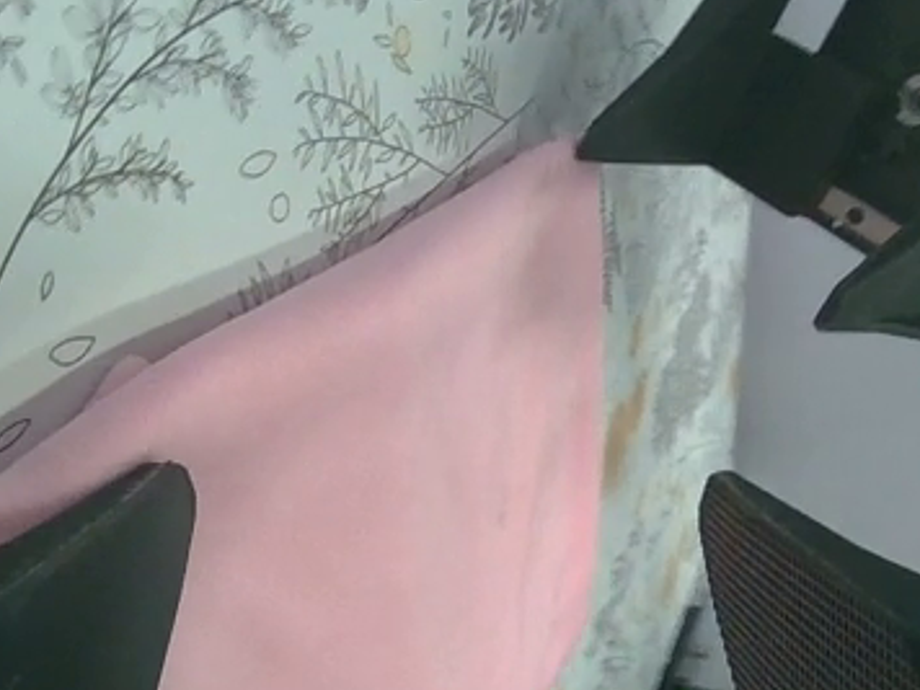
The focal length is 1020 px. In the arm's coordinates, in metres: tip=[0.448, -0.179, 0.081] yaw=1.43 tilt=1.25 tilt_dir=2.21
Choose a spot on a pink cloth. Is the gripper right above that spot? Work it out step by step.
Pink cloth: pixel (383, 432)
Where the gripper would land: (213, 459)
Error right in the image ≈ 0.056 m
Error up in the image ≈ -0.006 m (as if seen from straight overhead; perspective puts the point's pixel above the landing spot)
Image right, in the arm's axes = (cos(yaw), sin(yaw)) = (cos(1.43), sin(1.43)) = (0.140, 0.990)
Image up, in the arm's axes = (-sin(yaw), cos(yaw)) = (-0.990, 0.140)
Move = error right × image right + error up × image up = 0.056 × (0.140, 0.990) + (-0.006) × (-0.990, 0.140) = (0.014, 0.055) m
New position = tip + move = (0.448, -0.179) + (0.014, 0.055) = (0.462, -0.124) m
Distance to move = √(0.014² + 0.055²) = 0.057 m
Lined up (within 0.02 m)? 0.057 ≥ 0.02, so no
